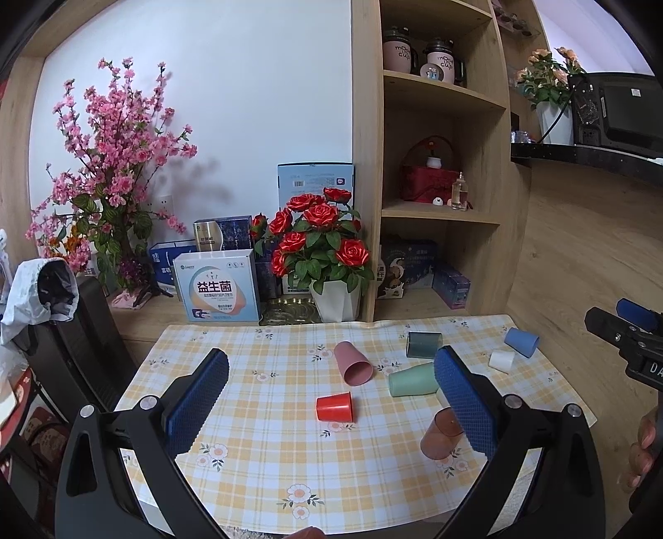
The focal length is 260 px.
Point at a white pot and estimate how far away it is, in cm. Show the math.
Pixel: (337, 306)
Opposite edges: (315, 302), (358, 300)
Apparent size = √((358 − 315)² + (302 − 300)²) = 43 px
Physical size ≈ 13.2 cm
Distance from the camera = focal length × physical size ÷ apparent size = 260 × 13.2 ÷ 43 = 79.8 cm
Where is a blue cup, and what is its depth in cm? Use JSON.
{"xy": [523, 341], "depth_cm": 58.1}
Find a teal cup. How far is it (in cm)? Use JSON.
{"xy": [415, 380], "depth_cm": 49.4}
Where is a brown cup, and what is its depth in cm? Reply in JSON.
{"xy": [443, 435], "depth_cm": 32.9}
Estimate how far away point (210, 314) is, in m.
0.82
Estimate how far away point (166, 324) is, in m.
0.79
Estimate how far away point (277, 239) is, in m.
0.82
